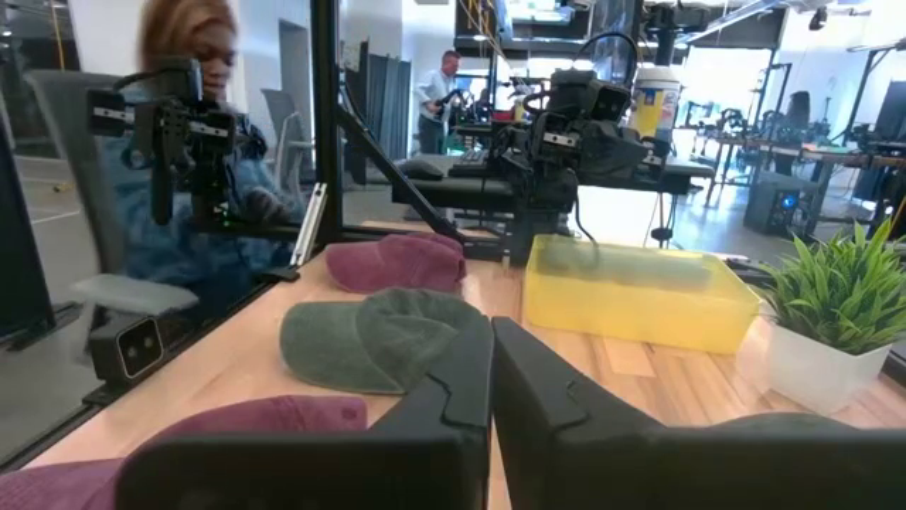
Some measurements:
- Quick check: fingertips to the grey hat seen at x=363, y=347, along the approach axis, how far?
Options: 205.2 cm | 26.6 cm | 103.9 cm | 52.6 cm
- 26.6 cm
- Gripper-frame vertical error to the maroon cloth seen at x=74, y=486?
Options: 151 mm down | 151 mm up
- 151 mm down
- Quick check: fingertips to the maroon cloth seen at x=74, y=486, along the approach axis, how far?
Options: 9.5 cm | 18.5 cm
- 9.5 cm
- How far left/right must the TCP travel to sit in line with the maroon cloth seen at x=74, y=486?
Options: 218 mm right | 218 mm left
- 218 mm left
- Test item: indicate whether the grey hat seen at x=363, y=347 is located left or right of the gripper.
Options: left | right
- left
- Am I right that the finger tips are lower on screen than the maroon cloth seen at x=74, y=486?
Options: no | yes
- no
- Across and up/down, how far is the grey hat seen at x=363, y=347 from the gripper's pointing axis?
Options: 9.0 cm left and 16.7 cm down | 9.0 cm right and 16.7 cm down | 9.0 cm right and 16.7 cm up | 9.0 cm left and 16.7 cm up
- 9.0 cm left and 16.7 cm down
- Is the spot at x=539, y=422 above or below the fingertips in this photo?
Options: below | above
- below
